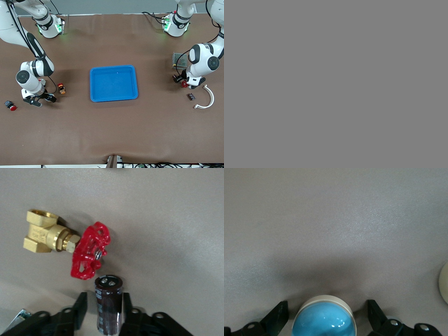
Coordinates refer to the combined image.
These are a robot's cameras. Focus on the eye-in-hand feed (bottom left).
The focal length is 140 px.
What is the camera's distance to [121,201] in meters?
0.13

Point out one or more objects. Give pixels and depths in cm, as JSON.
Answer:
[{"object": "red valve", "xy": [89, 256], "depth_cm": 9.7}, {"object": "electrolytic capacitor", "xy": [109, 305], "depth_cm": 13.4}]

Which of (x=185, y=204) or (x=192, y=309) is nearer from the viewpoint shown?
(x=185, y=204)

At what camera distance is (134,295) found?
16.4 cm

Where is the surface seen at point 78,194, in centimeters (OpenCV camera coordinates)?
(-3.2, -5.4, 12.5)

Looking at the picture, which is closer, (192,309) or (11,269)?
(11,269)

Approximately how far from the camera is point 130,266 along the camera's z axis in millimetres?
150

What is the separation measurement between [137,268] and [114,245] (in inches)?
1.45

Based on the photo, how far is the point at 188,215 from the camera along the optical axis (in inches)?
5.17

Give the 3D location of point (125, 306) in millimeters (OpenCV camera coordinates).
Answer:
(12, 50, 128)

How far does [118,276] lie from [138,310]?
0.153 ft

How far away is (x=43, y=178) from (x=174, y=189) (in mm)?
118

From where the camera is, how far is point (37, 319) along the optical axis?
0.10m

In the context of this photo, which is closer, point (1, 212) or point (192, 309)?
point (1, 212)

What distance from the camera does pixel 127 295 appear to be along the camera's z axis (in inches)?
5.91

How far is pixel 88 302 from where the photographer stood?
0.17 meters

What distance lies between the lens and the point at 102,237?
0.370 ft

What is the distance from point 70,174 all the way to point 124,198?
5.2 cm
